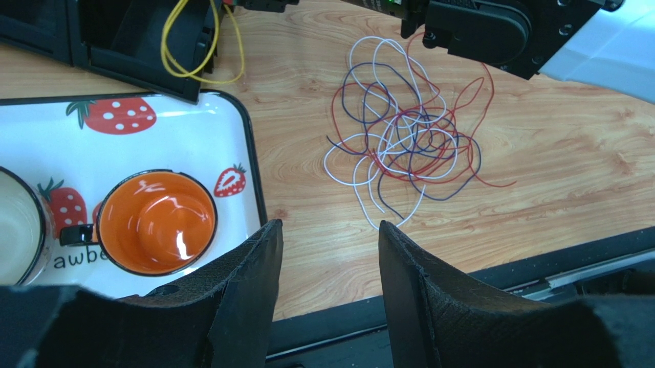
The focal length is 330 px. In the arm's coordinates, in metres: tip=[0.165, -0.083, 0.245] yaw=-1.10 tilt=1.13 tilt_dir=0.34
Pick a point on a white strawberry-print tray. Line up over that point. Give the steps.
White strawberry-print tray: pixel (192, 131)
Going straight down, the gripper lands at: (273, 251)
Gap right in the image ≈ -0.098 m
Gap up in the image ≈ 0.129 m
Image right, in the arm's axes = (cos(yaw), sin(yaw)) = (cos(-1.10), sin(-1.10)) = (0.454, -0.891)
Image up, in the arm's axes = (-sin(yaw), cos(yaw)) = (0.891, 0.454)
Move = gap right × image right + gap up × image up = -0.098 × (0.454, -0.891) + 0.129 × (0.891, 0.454) = (0.070, 0.146) m
Target = tip + move = (0.165, -0.083) + (0.070, 0.146) = (0.235, 0.063) m
Distance to move = √(0.070² + 0.146²) = 0.162 m
Already lined up (within 0.02 m)? 0.162 ≥ 0.02, so no
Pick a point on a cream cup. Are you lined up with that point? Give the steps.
Cream cup: pixel (11, 230)
Going straight down, the gripper lands at: (273, 251)
Gap right in the image ≈ -0.238 m
Gap up in the image ≈ 0.010 m
Image right, in the arm's axes = (cos(yaw), sin(yaw)) = (cos(-1.10), sin(-1.10)) = (0.454, -0.891)
Image up, in the arm's axes = (-sin(yaw), cos(yaw)) = (0.891, 0.454)
Move = gap right × image right + gap up × image up = -0.238 × (0.454, -0.891) + 0.010 × (0.891, 0.454) = (-0.099, 0.217) m
Target = tip + move = (0.165, -0.083) + (-0.099, 0.217) = (0.066, 0.134) m
Distance to move = √((-0.099)² + 0.217²) = 0.239 m
Lined up (within 0.02 m)? 0.239 ≥ 0.02, so no
